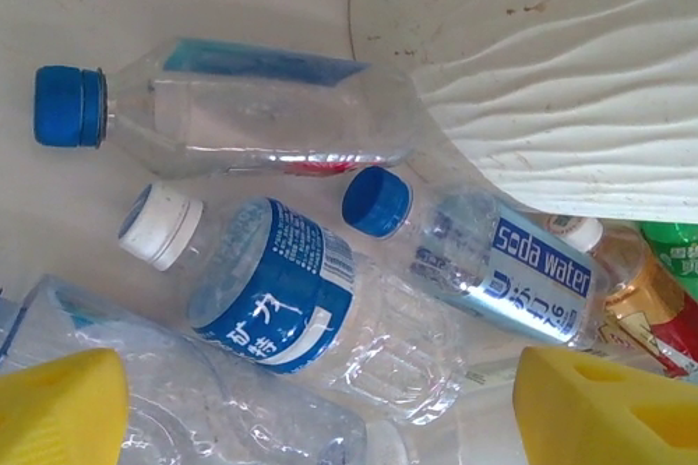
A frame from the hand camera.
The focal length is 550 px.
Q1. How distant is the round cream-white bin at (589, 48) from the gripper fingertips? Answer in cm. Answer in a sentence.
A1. Right now, the round cream-white bin at (589, 48) is 14.7 centimetres from the gripper tips.

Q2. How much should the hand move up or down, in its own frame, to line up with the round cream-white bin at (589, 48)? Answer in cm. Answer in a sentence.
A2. In the gripper's frame, the vertical correction needed to align with the round cream-white bin at (589, 48) is 3.1 centimetres up.

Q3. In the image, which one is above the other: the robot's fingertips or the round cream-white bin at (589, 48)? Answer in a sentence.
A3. In the image, the round cream-white bin at (589, 48) is above the robot's fingertips.

